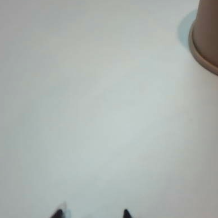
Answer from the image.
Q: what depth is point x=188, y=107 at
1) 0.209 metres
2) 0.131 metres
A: 2
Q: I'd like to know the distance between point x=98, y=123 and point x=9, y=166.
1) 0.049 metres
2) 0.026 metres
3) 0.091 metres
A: 1
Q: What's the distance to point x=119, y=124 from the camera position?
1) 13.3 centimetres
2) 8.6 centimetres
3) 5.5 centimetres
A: 1
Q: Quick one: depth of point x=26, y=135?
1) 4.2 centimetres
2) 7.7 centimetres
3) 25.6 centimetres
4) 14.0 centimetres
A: 4
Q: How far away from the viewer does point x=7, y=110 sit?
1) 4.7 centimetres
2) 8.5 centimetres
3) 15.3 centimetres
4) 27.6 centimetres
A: 3
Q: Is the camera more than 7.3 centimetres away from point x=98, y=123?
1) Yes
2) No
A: 1
